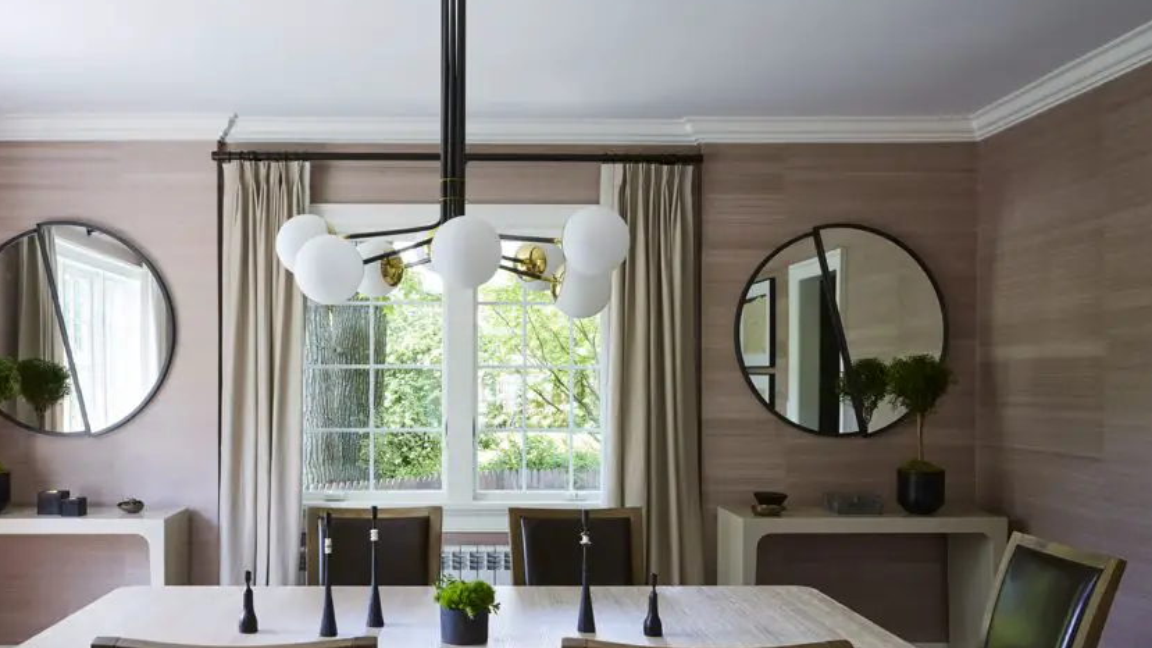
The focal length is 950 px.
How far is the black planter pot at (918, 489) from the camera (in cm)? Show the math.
Opposite edges: (921, 462), (921, 515)
Real size ~ 21.9 cm
Apparent size = 515 - 462 = 53 px
Depth = focal length * real size / apparent size = 950 * 21.9 / 53 = 392.5 cm
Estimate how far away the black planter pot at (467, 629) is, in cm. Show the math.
Opposite edges: (440, 624), (489, 624)
Real size ~ 11.7 cm
Apparent size = 489 - 440 = 49 px
Depth = focal length * real size / apparent size = 950 * 11.7 / 49 = 226.8 cm
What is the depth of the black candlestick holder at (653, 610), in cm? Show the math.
Opposite edges: (653, 571), (653, 637)
Real size ~ 16.1 cm
Apparent size = 637 - 571 = 66 px
Depth = focal length * real size / apparent size = 950 * 16.1 / 66 = 231.7 cm
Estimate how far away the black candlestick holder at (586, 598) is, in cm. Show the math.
Opposite edges: (586, 508), (586, 635)
Real size ~ 31.7 cm
Apparent size = 635 - 508 = 127 px
Depth = focal length * real size / apparent size = 950 * 31.7 / 127 = 237.1 cm
